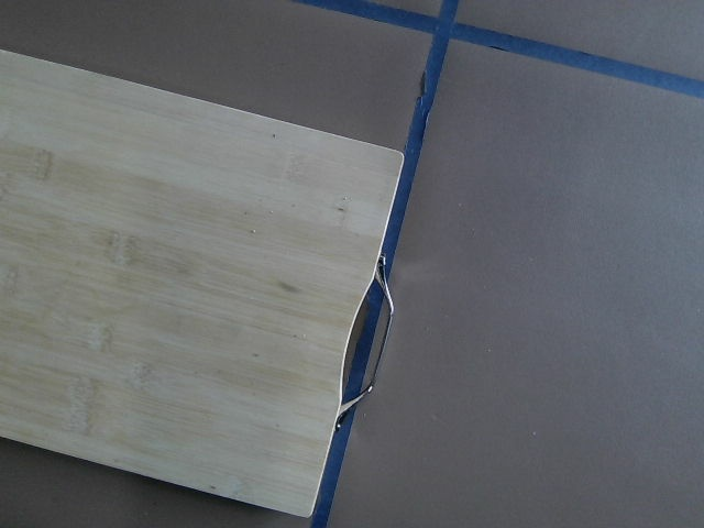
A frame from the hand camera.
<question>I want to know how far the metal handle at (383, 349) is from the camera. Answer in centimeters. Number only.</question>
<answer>33.5</answer>
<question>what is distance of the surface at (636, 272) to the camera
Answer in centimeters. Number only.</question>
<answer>33.1</answer>
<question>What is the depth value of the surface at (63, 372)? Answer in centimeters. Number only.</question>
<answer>33.0</answer>
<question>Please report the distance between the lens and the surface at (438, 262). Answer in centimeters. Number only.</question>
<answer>33.2</answer>
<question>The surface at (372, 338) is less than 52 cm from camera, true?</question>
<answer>yes</answer>
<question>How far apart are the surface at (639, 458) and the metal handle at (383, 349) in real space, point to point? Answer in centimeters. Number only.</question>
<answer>18.4</answer>
